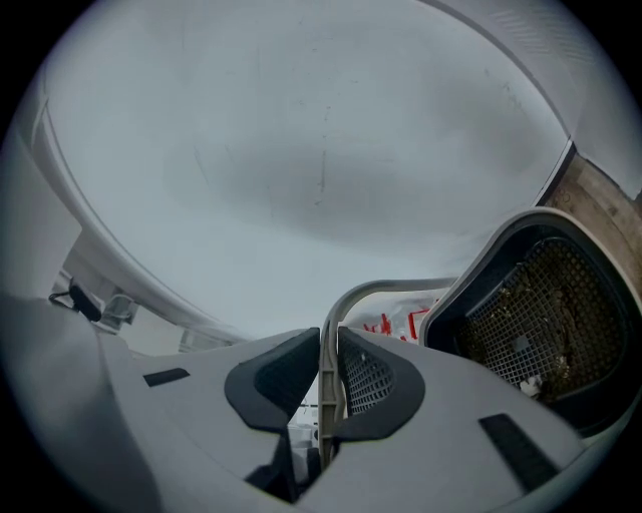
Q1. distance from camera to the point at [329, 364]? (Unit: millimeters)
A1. 97 mm

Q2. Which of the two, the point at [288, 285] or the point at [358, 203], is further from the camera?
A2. the point at [288, 285]

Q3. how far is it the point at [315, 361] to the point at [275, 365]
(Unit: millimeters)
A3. 45 mm

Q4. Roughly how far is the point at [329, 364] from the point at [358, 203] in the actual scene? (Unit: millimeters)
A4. 297 mm

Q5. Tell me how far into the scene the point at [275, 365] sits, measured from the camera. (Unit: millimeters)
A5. 64 mm

